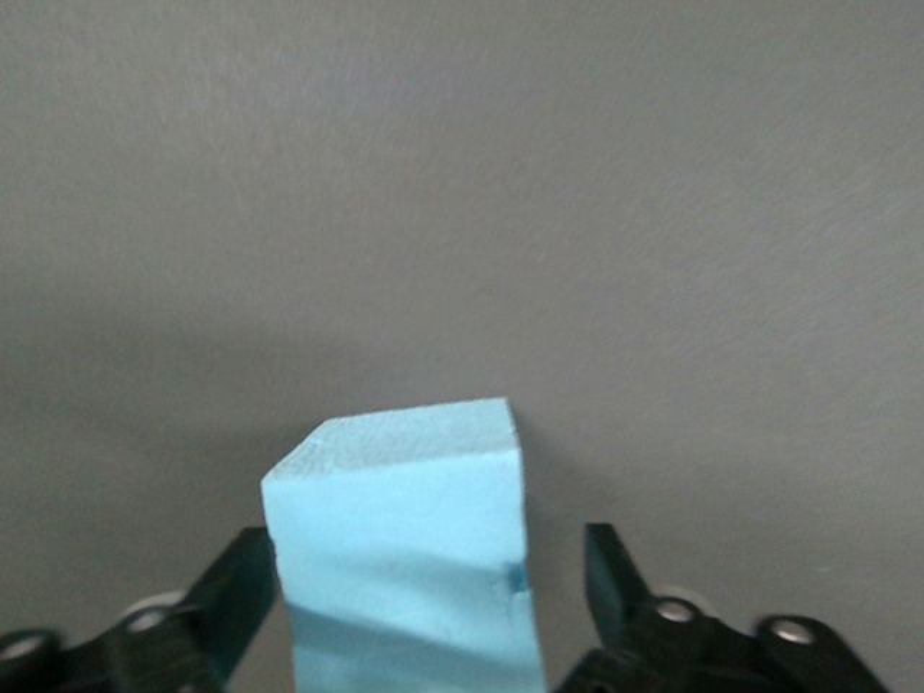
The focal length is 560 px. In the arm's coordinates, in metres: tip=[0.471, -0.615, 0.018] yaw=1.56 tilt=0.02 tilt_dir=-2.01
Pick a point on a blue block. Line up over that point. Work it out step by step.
Blue block: pixel (404, 549)
Spot straight below the gripper: (431, 564)
Error right in the picture ≈ -0.003 m
Error up in the picture ≈ 0.019 m
Picture right, in the arm's axes = (cos(yaw), sin(yaw)) = (cos(1.56), sin(1.56)) = (0.011, 1.000)
Picture up, in the arm's axes = (-sin(yaw), cos(yaw)) = (-1.000, 0.011)
Move = error right * picture right + error up * picture up = -0.003 * (0.011, 1.000) + 0.019 * (-1.000, 0.011) = (-0.019, -0.003) m
Goal = tip + move = (0.471, -0.615) + (-0.019, -0.003) = (0.452, -0.618) m
Distance to move = sqrt((-0.019)^2 + (-0.003)^2) = 0.019 m
Already lined up (within 0.02 m)? 0.019 < 0.02, so yes
